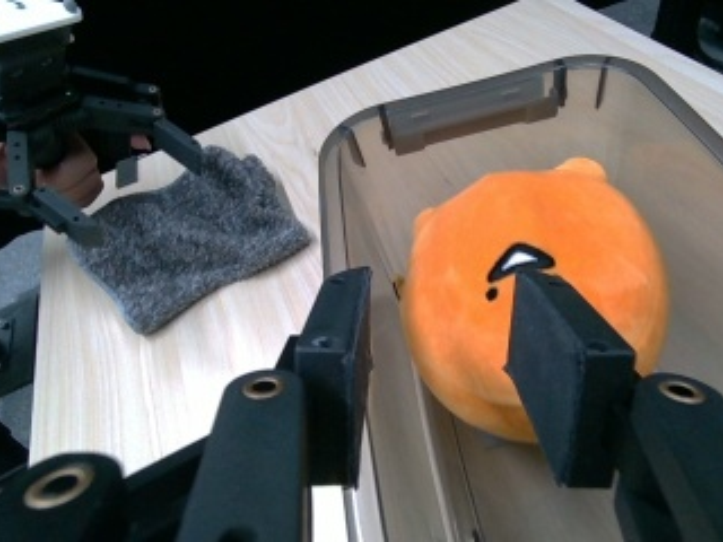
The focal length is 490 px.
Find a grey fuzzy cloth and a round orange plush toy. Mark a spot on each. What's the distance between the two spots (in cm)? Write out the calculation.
Grey fuzzy cloth: at (202, 231), depth ≈ 36.0 cm
Round orange plush toy: at (547, 220), depth ≈ 20.9 cm
Gap in the image plane ≈ 20.6 cm
Depth gap = 36.0 - 20.9 = 15.1 cm
Distance = sqrt(gap in the image plane^2 + depth gap^2) = sqrt(20.6^2 + 15.1^2) = 25.5 cm
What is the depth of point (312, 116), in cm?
49.8
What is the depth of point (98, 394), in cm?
33.4
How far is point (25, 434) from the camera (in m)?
1.107
